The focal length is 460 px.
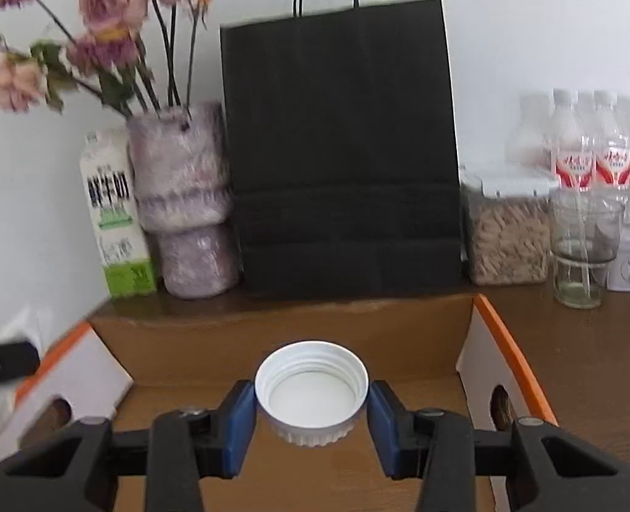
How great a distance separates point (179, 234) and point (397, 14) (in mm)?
365

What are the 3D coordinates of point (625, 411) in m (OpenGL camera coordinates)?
(0.235, -0.113, -0.271)

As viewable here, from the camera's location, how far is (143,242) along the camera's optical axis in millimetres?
596

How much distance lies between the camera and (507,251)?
491 mm

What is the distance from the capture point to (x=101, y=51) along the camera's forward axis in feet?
1.328

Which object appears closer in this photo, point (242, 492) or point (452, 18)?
point (242, 492)

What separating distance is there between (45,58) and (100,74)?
0.077 m

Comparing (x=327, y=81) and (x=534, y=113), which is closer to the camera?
(x=327, y=81)

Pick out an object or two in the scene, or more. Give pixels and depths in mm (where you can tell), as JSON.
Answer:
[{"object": "open cardboard box", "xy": [286, 331]}, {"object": "white cap", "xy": [311, 394], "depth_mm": 146}]

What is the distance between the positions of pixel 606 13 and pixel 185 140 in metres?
0.579

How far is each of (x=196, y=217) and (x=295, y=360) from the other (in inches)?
16.36

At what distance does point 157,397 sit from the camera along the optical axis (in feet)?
1.198

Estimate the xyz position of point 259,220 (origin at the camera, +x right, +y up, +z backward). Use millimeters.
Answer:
(-64, 41, -529)

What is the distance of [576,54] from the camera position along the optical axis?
49.2 centimetres

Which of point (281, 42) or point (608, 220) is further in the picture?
point (281, 42)

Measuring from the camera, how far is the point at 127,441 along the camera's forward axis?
87mm

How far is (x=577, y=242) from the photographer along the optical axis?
439 mm

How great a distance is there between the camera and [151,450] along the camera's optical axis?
0.249 ft
